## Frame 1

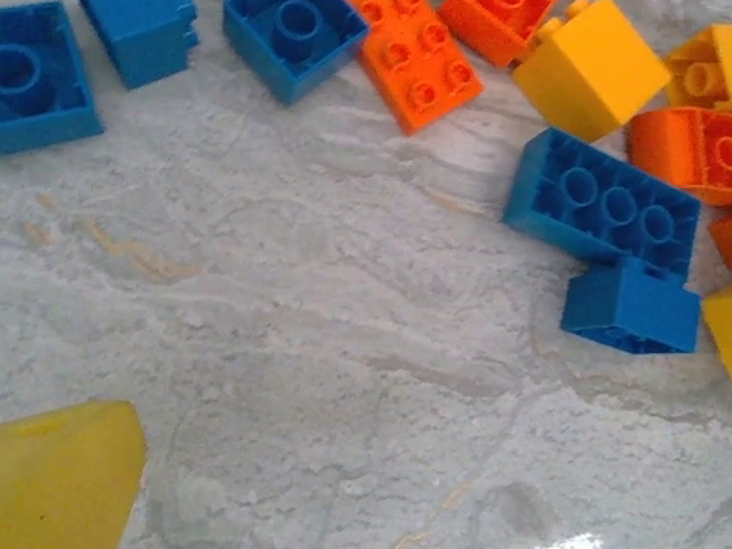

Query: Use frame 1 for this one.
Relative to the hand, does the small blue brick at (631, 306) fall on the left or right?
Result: right
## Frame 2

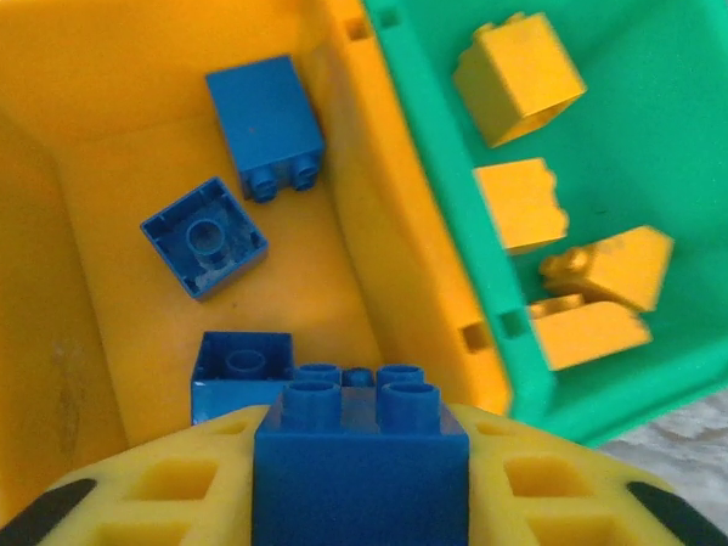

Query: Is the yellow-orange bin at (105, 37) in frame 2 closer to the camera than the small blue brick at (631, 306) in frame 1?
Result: yep
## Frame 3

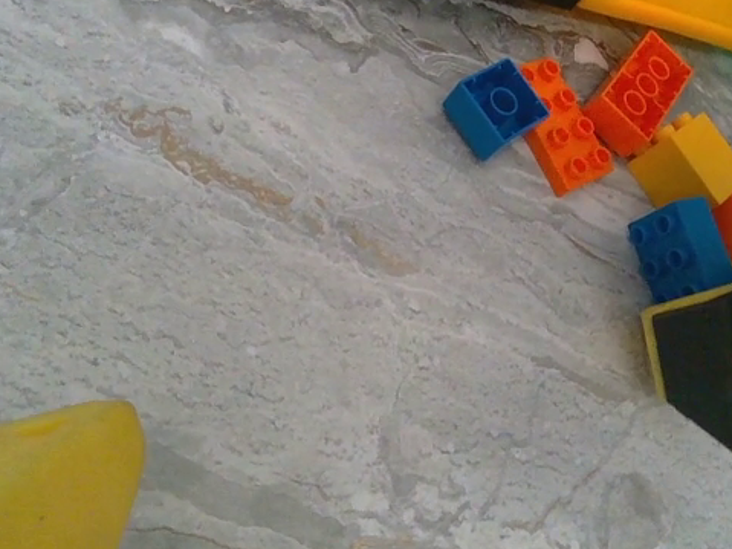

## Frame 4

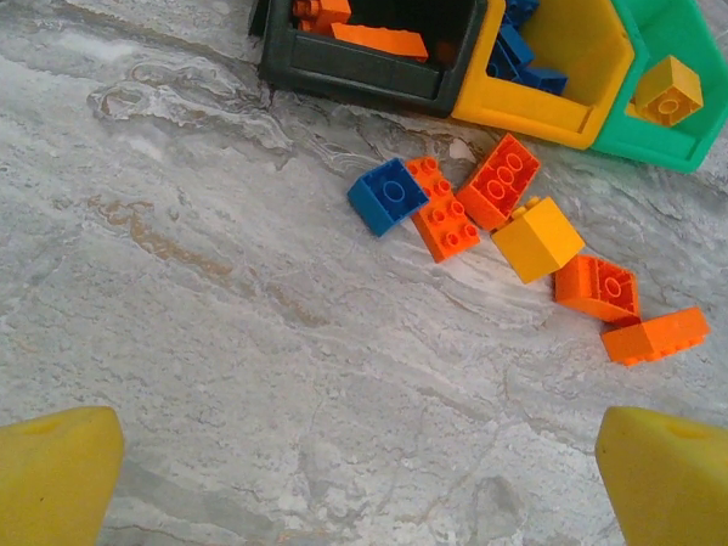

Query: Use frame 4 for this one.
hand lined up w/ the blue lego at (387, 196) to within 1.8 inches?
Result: yep
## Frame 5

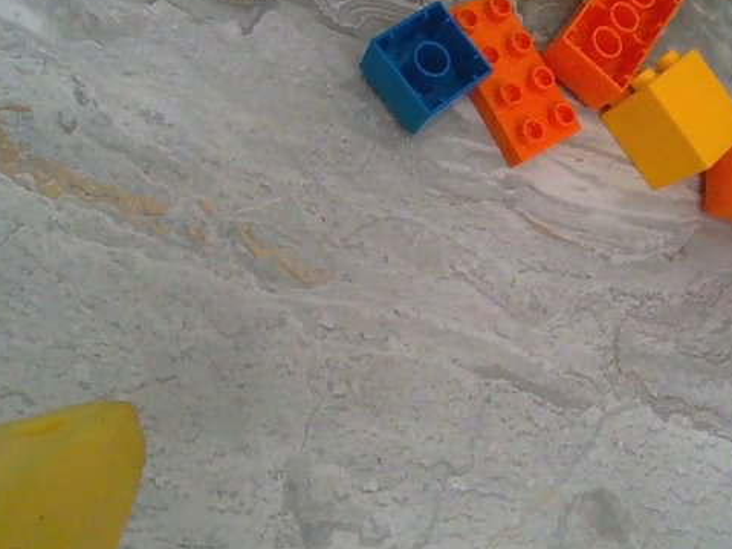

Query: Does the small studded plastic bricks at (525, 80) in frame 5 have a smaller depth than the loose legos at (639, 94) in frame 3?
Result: yep
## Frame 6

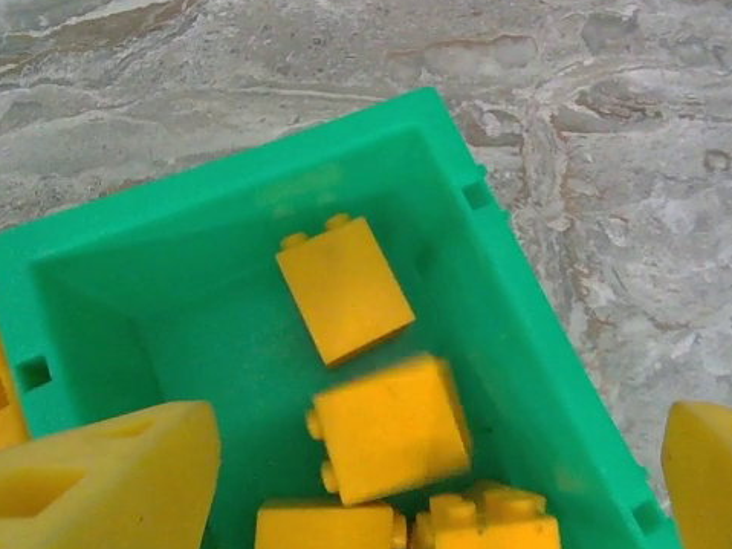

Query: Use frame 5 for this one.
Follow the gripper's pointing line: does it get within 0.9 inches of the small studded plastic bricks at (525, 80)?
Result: nope
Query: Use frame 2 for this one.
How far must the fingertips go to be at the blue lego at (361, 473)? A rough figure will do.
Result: around 1 inch
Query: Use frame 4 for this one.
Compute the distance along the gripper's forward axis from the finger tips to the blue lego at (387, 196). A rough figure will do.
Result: around 7 inches
